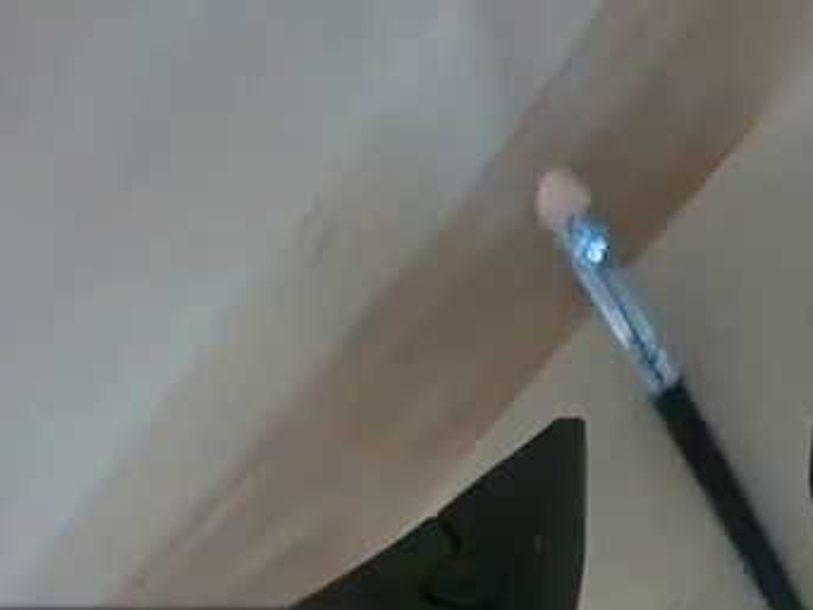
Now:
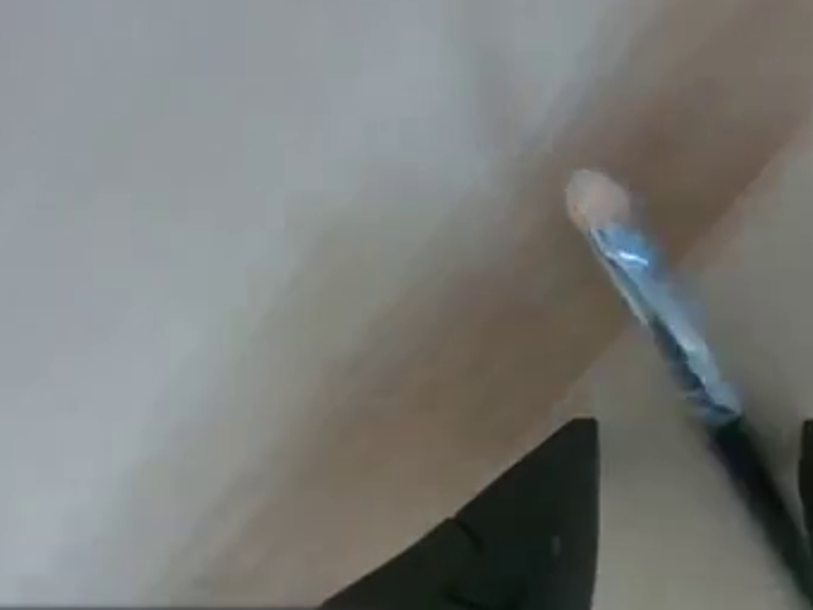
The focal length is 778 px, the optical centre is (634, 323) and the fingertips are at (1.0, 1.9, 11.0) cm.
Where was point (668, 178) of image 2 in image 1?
[627, 174]
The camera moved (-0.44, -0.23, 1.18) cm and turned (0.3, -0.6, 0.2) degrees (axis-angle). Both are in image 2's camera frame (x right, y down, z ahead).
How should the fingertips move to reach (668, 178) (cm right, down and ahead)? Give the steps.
Match in image 1: (627, 174)
Lens distortion: small
With the camera's turn undone = (627, 174) rotated by (-0.3, 0.6, -0.2) degrees = (635, 178)
Shift in x = 635 − 668 = -33 px
Pixels from centre = 635 − 634 = 1 px
Depth = (focal length × move right − pixels from centre × move ahead) ÷ shift = (778 × (-0.44) − 1 × 1.18) ÷ (-33) = (-342.32 − 1.18) ÷ (-33) = -343.5 ÷ (-33) = 10.4 cm
Right of the camera = (x − centre x) × depth ÷ focal length = (668 − 634) × 10.4 ÷ 778 = 0.5 cm
Down from the camera = (y − centre y) × depth ÷ focal length = (178 − 323) × 10.4 ÷ 778 = -1.9 cm
From the fingertips = (right, down, depth) − fingertips = (0.5, -1.9, 10.4) − (1.0, 1.9, 11.0) = (-0.5, -3.8, -0.6) cm
Would the fingertips close on that exact spot? no
